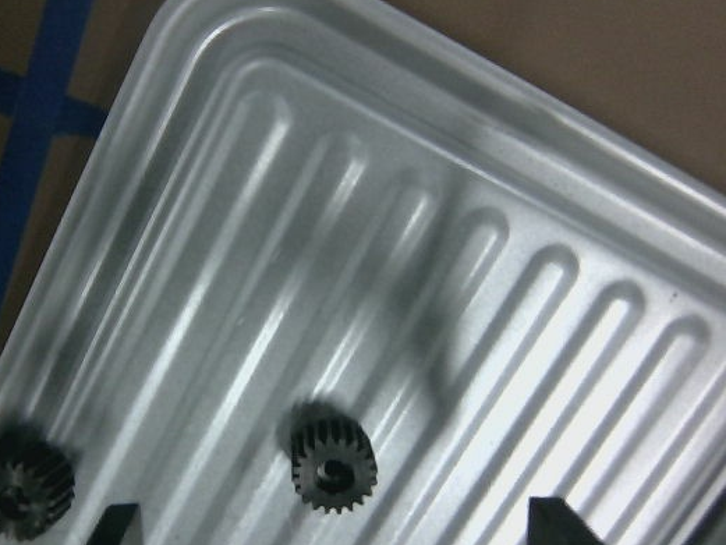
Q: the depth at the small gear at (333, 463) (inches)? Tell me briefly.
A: Somewhere near 6 in.
